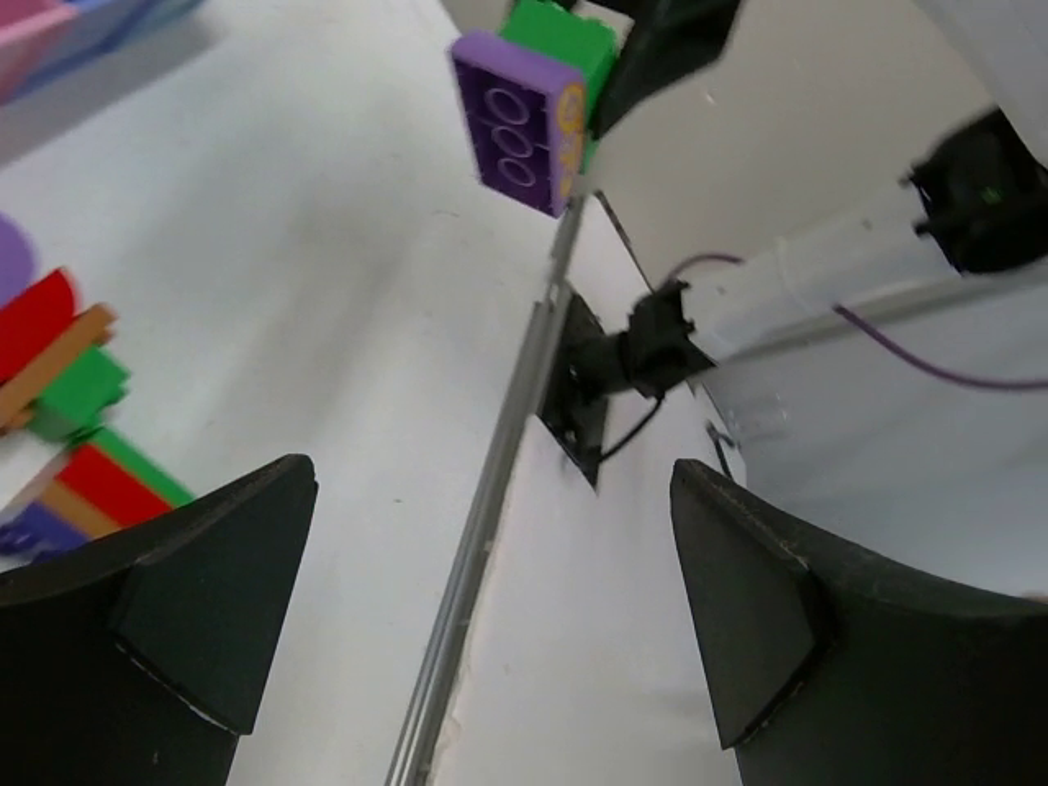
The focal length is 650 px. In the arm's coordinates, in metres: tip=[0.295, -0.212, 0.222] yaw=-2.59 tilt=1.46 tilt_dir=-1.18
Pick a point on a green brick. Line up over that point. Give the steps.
Green brick: at (67, 410)
Going straight down, the gripper lands at: (73, 581)
Gap right in the picture ≈ -0.033 m
Gap up in the picture ≈ 0.055 m
Picture right, in the arm's axes = (cos(yaw), sin(yaw)) = (cos(-2.59), sin(-2.59)) = (-0.852, -0.524)
Picture up, in the arm's axes = (-sin(yaw), cos(yaw)) = (0.524, -0.852)
Move = gap right * picture right + gap up * picture up = -0.033 * (-0.852, -0.524) + 0.055 * (0.524, -0.852) = (0.057, -0.030) m
Goal = tip + move = (0.295, -0.212) + (0.057, -0.030) = (0.352, -0.242) m
Length of the move = sqrt(0.057^2 + (-0.030)^2) = 0.064 m
Lined up to begin with (within 0.02 m)? 0.064 >= 0.02, so no
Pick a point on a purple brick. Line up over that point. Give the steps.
Purple brick: at (521, 97)
Going straight down, the gripper lands at: (73, 581)
Gap right in the picture ≈ -0.017 m (measured parallel to the ground, though from here the point appears right of the landing spot)
Gap up in the picture ≈ 0.096 m
Picture right, in the arm's axes = (cos(yaw), sin(yaw)) = (cos(-2.59), sin(-2.59)) = (-0.852, -0.524)
Picture up, in the arm's axes = (-sin(yaw), cos(yaw)) = (0.524, -0.852)
Move = gap right * picture right + gap up * picture up = -0.017 * (-0.852, -0.524) + 0.096 * (0.524, -0.852) = (0.065, -0.073) m
Goal = tip + move = (0.295, -0.212) + (0.065, -0.073) = (0.360, -0.285) m
Length of the move = sqrt(0.065^2 + (-0.073)^2) = 0.098 m
Lined up to begin with (within 0.02 m)? 0.098 >= 0.02, so no
